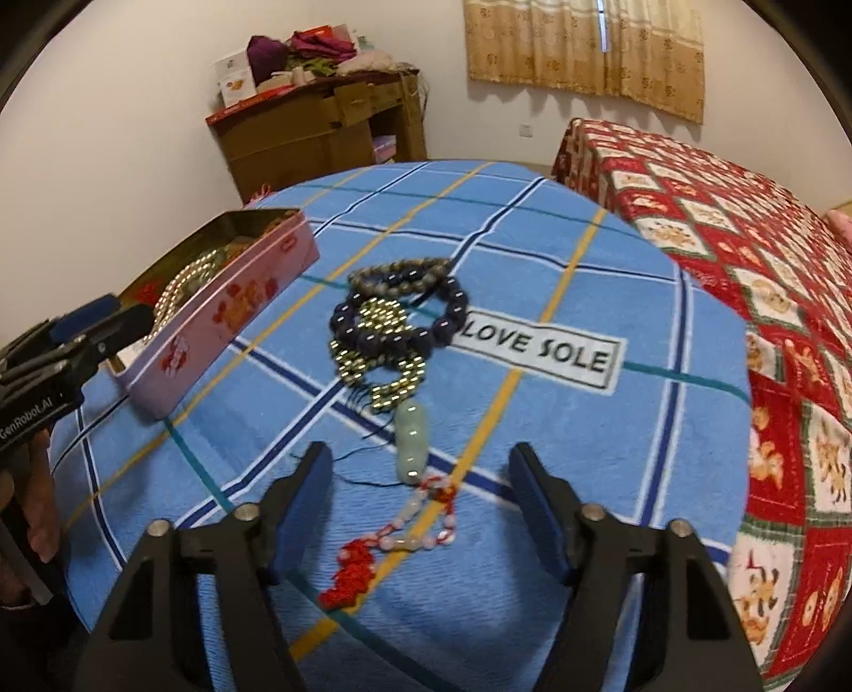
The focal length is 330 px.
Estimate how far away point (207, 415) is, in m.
0.167
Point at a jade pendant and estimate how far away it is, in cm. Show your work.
Pixel: (409, 417)
Opposite edges: (395, 442), (428, 441)
Apparent span = sqrt((428 - 395)^2 + (442 - 441)^2) = 33 px
Actual span: about 1.4 cm
Depth = focal length * actual span / apparent span = 330 * 1.4 / 33 = 14.0 cm
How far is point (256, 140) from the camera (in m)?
0.980
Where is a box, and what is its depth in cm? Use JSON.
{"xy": [158, 371], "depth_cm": 16.0}
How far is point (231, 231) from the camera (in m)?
0.310
